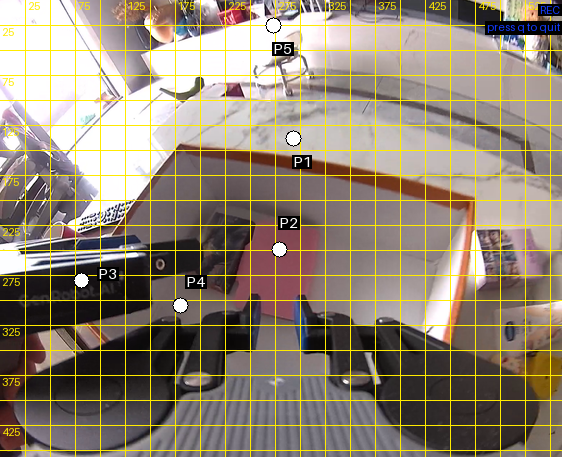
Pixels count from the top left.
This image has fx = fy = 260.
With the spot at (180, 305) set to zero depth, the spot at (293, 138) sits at 11.5 centimeters.
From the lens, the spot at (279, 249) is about 28.2 centimeters away.
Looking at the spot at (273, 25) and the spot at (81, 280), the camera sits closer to the spot at (81, 280).
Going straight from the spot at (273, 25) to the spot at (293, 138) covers 124.9 centimeters.
